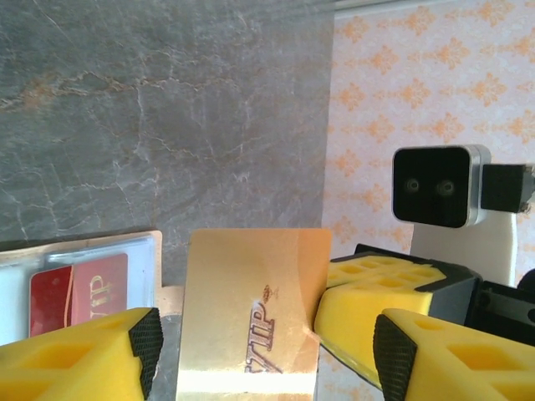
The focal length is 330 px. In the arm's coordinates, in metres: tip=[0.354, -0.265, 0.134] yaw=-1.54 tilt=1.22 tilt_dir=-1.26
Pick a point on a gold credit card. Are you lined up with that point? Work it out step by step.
Gold credit card: at (242, 309)
Spot straight below the gripper: (206, 310)
Error right in the picture ≈ 0.007 m
Error up in the picture ≈ -0.001 m
Picture right, in the arm's axes = (cos(yaw), sin(yaw)) = (cos(-1.54), sin(-1.54)) = (0.031, -1.000)
Picture up, in the arm's axes = (-sin(yaw), cos(yaw)) = (1.000, 0.031)
Move = error right * picture right + error up * picture up = 0.007 * (0.031, -1.000) + (-0.001) * (1.000, 0.031) = (-0.001, -0.007) m
Target = tip + move = (0.354, -0.265) + (-0.001, -0.007) = (0.353, -0.272) m
Distance to move = sqrt((-0.001)^2 + (-0.007)^2) = 0.007 m
Lined up (within 0.02 m)? 0.007 < 0.02, so yes
